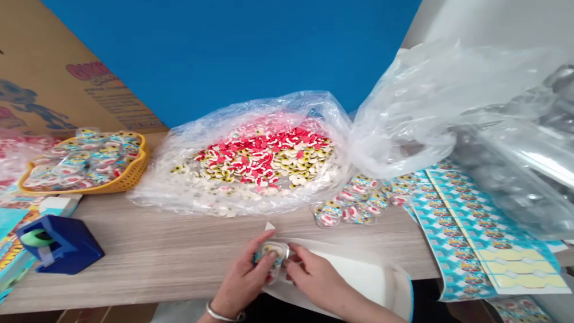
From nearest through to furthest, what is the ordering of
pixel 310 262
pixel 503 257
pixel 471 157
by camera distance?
pixel 310 262, pixel 503 257, pixel 471 157

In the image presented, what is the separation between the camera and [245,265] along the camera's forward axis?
25.2 centimetres

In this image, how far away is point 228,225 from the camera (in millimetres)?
395

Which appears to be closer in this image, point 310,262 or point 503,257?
point 310,262

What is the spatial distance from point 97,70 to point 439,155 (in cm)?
85.8

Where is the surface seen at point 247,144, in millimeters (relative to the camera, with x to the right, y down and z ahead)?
(-107, -58, 508)

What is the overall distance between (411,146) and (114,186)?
800 millimetres

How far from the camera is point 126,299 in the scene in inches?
11.71

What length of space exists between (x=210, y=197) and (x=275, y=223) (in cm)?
17.8

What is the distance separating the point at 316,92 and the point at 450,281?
0.577 m

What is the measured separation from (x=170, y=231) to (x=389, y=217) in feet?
1.657

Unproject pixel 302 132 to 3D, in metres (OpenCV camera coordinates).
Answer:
(0.041, -0.098, 0.486)

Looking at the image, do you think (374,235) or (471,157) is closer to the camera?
(374,235)

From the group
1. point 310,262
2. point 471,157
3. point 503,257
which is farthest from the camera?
point 471,157

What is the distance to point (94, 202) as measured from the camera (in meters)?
0.455

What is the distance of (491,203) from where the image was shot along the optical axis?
390mm

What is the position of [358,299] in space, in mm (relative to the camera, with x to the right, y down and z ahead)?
(93, 239, 204)

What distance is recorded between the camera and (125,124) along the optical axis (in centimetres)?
61.7

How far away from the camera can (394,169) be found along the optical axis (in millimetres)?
425

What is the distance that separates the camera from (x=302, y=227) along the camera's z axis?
1.247ft

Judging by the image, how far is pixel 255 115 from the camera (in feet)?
1.529

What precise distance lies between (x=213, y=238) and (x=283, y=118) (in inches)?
16.34
